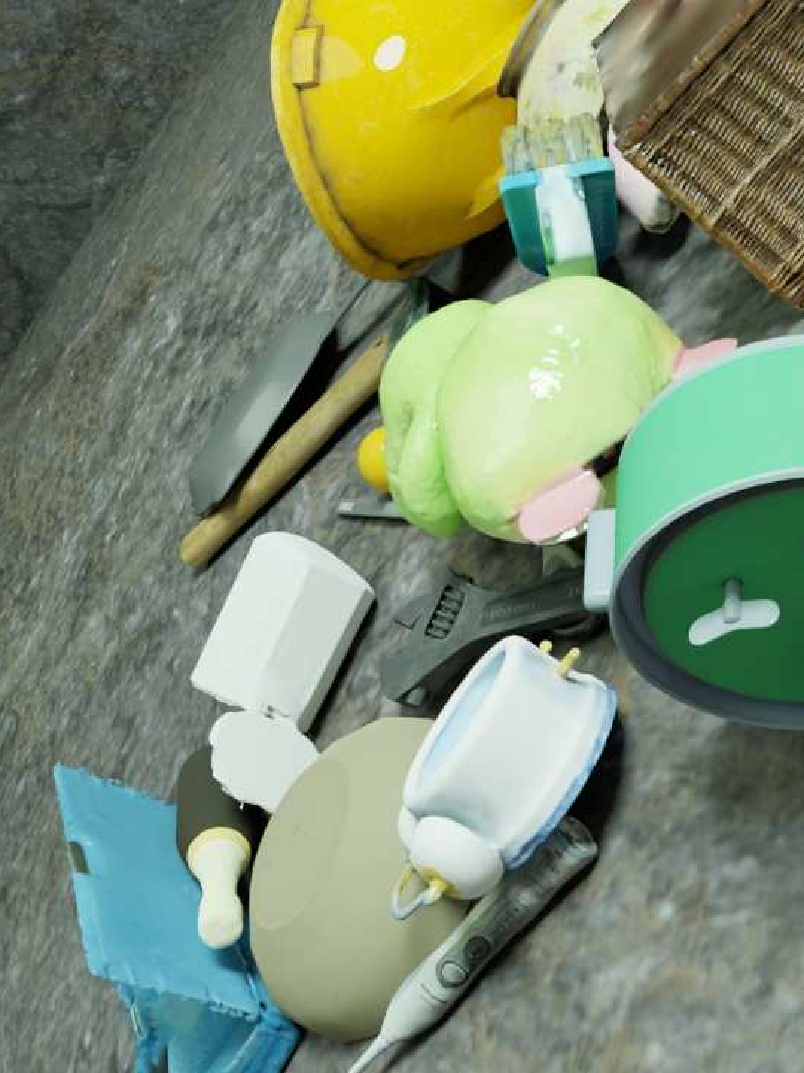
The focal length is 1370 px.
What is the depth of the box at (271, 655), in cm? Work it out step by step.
Endpoints: (320, 545), (231, 797)
Actual size ≈ 14.8 cm
Size in pixels = √((320 − 231)² + (797 − 545)²) = 267 px
Depth = focal length × actual size ÷ size in pixels = 1370 × 14.8 ÷ 267 = 75.9 cm
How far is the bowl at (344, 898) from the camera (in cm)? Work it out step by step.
Endpoints: (363, 726), (361, 1040)
Actual size ≈ 14.5 cm
Size in pixels = √((363 − 361)² + (1040 − 726)²) = 314 px
Depth = focal length × actual size ÷ size in pixels = 1370 × 14.5 ÷ 314 = 63.3 cm
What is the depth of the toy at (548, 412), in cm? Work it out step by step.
Endpoints: (395, 344), (735, 344)
Actual size ≈ 15.5 cm
Size in pixels = 735 − 395 = 340 px
Depth = focal length × actual size ÷ size in pixels = 1370 × 15.5 ÷ 340 = 62.5 cm
